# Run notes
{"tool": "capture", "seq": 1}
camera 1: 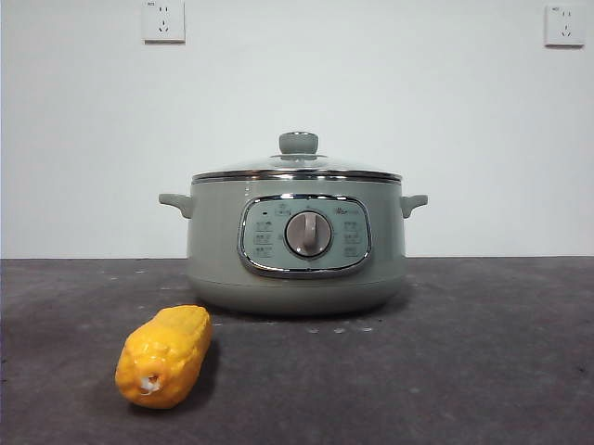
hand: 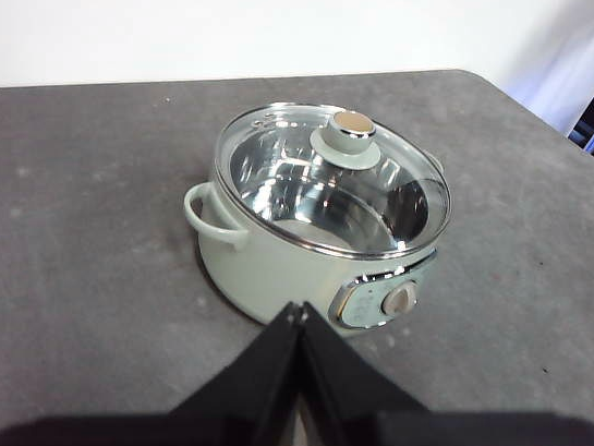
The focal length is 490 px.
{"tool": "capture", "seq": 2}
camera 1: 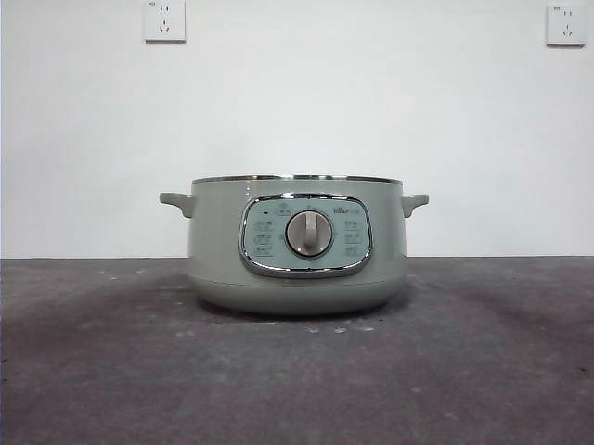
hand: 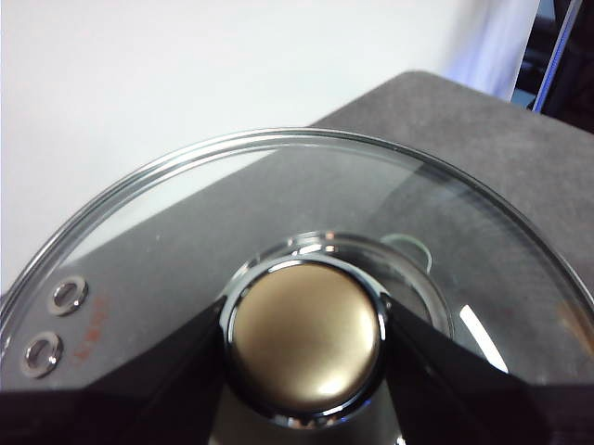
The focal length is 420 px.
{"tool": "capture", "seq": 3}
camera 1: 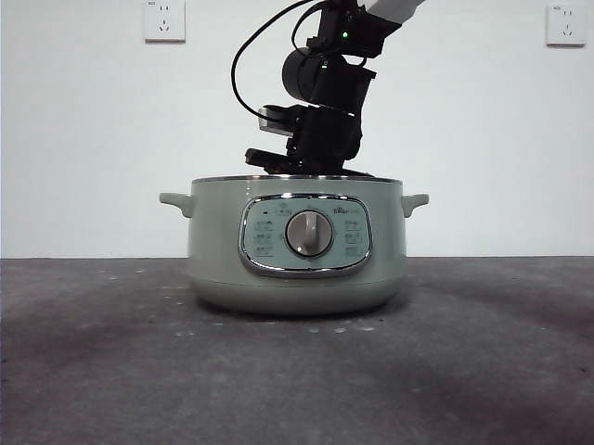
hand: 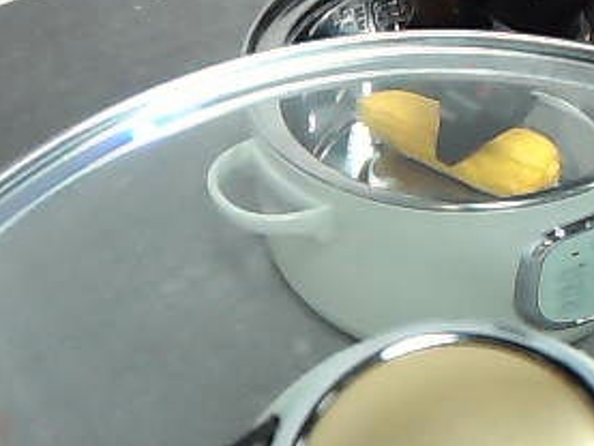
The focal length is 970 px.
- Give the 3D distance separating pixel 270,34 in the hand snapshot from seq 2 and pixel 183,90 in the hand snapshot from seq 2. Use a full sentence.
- The actual distance between pixel 270,34 in the hand snapshot from seq 2 and pixel 183,90 in the hand snapshot from seq 2 is close to 18.3 cm.
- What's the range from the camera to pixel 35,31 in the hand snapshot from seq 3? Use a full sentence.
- In camera coordinates, pixel 35,31 in the hand snapshot from seq 3 has a depth of 80.8 cm.
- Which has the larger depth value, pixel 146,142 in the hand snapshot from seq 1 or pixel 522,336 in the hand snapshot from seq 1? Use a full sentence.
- Comparing pixel 146,142 in the hand snapshot from seq 1 with pixel 522,336 in the hand snapshot from seq 1, the object at greater depth is pixel 146,142 in the hand snapshot from seq 1.
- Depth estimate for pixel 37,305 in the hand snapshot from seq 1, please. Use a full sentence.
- Pixel 37,305 in the hand snapshot from seq 1 has a depth from the camera of 46.0 cm.
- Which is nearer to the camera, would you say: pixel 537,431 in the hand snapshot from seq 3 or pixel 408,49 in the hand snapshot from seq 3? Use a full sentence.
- Between pixel 537,431 in the hand snapshot from seq 3 and pixel 408,49 in the hand snapshot from seq 3, the one more in the foreground is pixel 537,431 in the hand snapshot from seq 3.
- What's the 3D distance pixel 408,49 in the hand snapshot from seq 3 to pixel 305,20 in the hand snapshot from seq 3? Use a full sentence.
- The real-world distance between pixel 408,49 in the hand snapshot from seq 3 and pixel 305,20 in the hand snapshot from seq 3 is approximately 32.7 cm.
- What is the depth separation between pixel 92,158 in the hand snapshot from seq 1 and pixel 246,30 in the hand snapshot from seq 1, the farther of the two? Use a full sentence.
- Compared with pixel 92,158 in the hand snapshot from seq 1, pixel 246,30 in the hand snapshot from seq 1 is farther from the lens by 20.2 cm.
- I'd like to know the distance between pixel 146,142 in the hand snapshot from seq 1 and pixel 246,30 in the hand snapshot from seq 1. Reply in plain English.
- Straight-line distance, pixel 146,142 in the hand snapshot from seq 1 to pixel 246,30 in the hand snapshot from seq 1: 28.8 cm.
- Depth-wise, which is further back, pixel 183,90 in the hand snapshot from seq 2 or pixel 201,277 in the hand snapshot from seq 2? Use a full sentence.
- Given pixel 183,90 in the hand snapshot from seq 2 and pixel 201,277 in the hand snapshot from seq 2, the farther one from the lens is pixel 183,90 in the hand snapshot from seq 2.
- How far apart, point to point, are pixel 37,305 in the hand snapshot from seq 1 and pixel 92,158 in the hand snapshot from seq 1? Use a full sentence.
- Going straight from pixel 37,305 in the hand snapshot from seq 1 to pixel 92,158 in the hand snapshot from seq 1 covers 23.2 cm.
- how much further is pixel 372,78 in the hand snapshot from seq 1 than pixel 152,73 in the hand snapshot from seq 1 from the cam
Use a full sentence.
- The difference in camera distance, pixel 372,78 in the hand snapshot from seq 1 minus pixel 152,73 in the hand snapshot from seq 1, is 20.0 cm.
